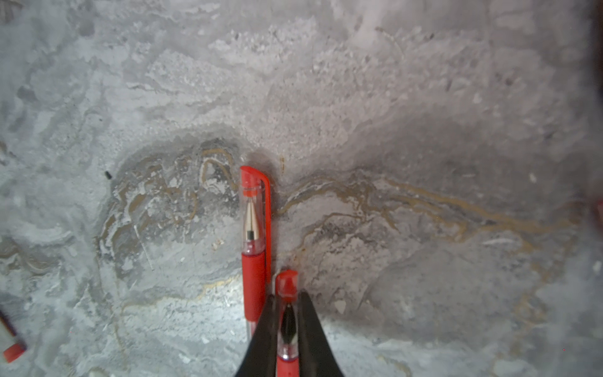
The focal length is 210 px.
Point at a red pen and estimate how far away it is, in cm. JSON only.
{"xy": [256, 255], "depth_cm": 9.4}
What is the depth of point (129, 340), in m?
0.127
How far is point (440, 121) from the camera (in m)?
0.079
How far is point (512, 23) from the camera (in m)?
0.071
